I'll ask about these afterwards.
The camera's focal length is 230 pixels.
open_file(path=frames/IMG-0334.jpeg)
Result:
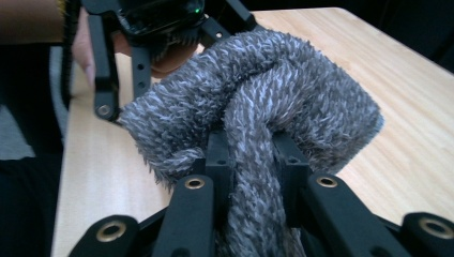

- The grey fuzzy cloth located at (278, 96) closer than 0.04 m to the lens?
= Nope
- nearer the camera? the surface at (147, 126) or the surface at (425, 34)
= surface at (147, 126)
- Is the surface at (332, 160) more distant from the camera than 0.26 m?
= Nope
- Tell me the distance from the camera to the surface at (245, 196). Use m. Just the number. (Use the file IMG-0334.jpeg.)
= 0.073
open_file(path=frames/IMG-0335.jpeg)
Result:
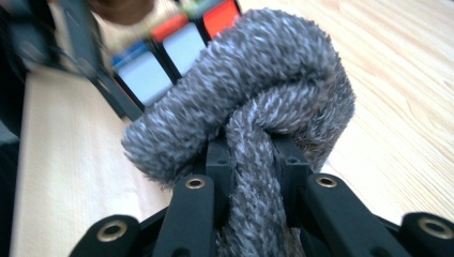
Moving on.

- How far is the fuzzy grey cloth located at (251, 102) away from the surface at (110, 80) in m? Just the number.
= 0.071
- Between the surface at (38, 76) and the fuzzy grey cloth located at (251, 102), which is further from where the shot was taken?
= surface at (38, 76)
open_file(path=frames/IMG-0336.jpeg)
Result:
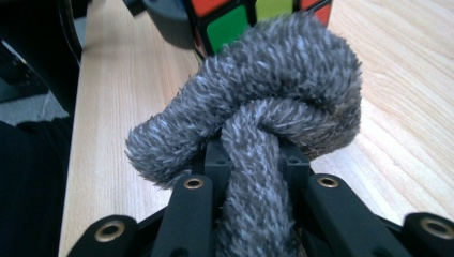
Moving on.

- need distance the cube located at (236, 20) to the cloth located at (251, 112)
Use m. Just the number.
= 0.061
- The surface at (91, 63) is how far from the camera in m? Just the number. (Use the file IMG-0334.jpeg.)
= 0.136
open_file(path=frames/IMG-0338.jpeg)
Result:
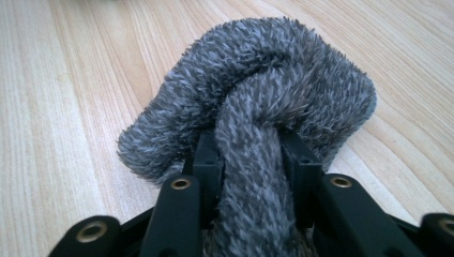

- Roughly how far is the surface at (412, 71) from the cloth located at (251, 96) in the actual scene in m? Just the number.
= 0.146
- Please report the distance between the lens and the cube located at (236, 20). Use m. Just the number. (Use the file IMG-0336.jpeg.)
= 0.117
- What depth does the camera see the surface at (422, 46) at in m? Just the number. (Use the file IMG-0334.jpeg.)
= 1.163
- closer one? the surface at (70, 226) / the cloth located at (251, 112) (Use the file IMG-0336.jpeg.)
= cloth located at (251, 112)
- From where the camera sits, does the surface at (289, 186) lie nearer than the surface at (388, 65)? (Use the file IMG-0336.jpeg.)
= Yep
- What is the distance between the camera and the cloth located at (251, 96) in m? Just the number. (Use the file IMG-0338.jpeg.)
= 0.078
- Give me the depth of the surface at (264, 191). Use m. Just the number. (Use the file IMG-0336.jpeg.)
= 0.070
